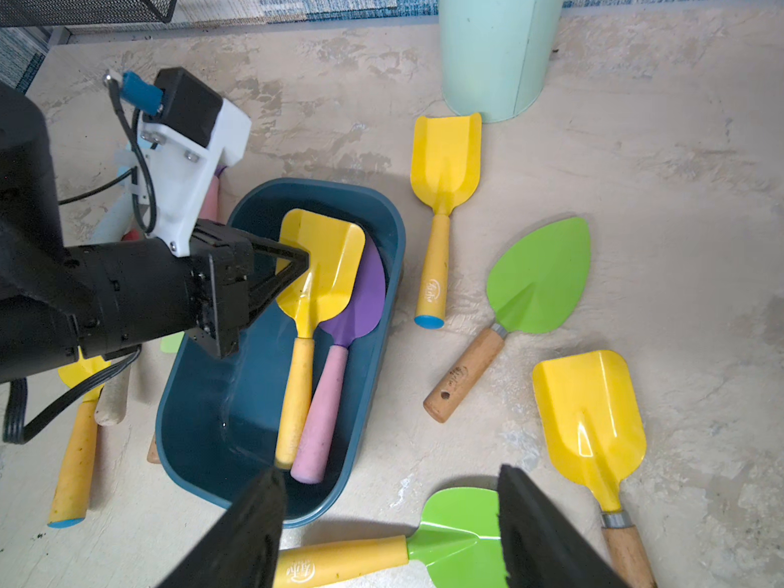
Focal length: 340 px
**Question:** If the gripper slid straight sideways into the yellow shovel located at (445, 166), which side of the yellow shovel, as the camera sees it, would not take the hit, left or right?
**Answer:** Right

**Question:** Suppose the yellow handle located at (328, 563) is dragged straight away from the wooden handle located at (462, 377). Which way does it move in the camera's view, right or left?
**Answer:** Left

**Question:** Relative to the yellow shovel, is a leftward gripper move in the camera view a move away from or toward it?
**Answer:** Away from

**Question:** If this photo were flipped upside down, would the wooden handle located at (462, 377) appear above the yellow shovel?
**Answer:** Yes

